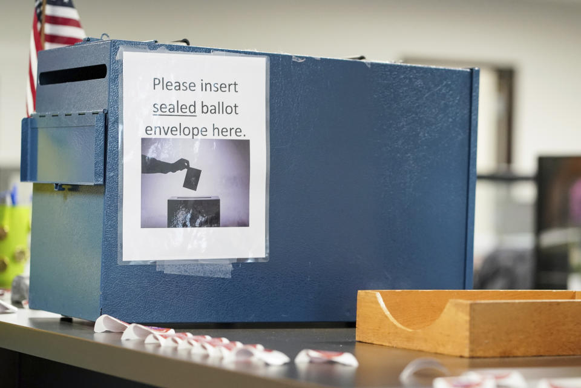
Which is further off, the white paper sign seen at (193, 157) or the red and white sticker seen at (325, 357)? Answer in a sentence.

Of the white paper sign seen at (193, 157) and the red and white sticker seen at (325, 357), the one sitting further away is the white paper sign.

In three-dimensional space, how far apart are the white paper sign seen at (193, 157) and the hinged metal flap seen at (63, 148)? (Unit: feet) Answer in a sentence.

The straight-line distance between the white paper sign seen at (193, 157) and the hinged metal flap seen at (63, 148) is 0.6 ft.

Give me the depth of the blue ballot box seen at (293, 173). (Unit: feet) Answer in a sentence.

Relative to the camera, the blue ballot box seen at (293, 173) sits at a depth of 5.6 ft.

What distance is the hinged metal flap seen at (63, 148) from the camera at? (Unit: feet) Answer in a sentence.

The camera is separated from the hinged metal flap seen at (63, 148) by 5.5 ft.

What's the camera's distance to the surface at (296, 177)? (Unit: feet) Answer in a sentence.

From where the picture was taken, the surface at (296, 177) is about 5.6 ft away.

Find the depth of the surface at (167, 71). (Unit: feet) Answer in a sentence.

In camera coordinates, the surface at (167, 71) has a depth of 5.4 ft.

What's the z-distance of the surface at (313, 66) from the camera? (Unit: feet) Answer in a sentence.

The surface at (313, 66) has a depth from the camera of 5.7 ft.

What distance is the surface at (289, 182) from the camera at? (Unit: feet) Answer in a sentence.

The distance from the camera to the surface at (289, 182) is 5.6 ft.

